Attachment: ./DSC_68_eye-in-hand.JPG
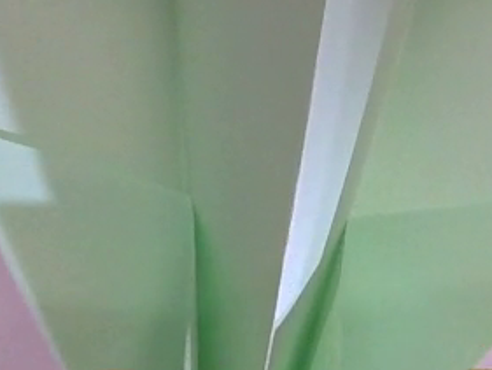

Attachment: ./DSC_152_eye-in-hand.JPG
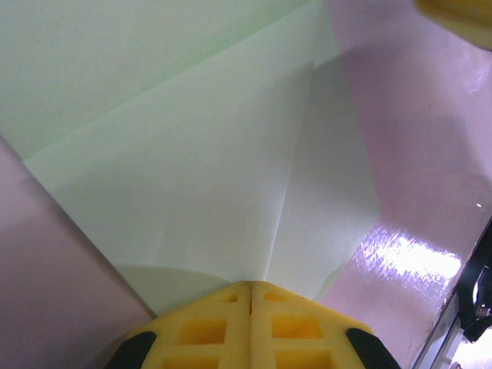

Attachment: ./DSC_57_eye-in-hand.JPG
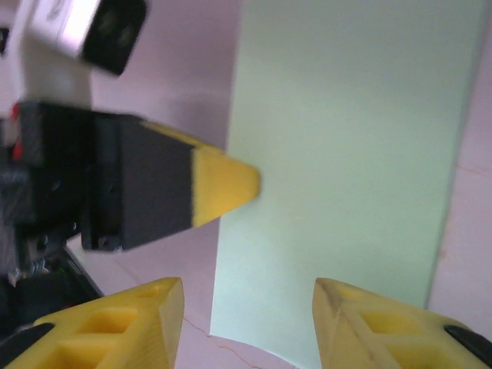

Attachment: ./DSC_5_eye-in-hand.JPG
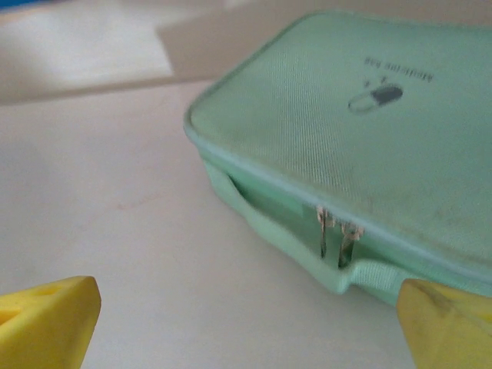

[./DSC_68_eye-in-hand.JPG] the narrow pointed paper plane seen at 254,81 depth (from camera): 13.4cm
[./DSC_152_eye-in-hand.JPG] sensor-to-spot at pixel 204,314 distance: 7.2cm
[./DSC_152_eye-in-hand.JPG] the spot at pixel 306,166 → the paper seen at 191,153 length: 4.4cm
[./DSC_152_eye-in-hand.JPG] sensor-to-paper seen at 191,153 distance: 7.7cm
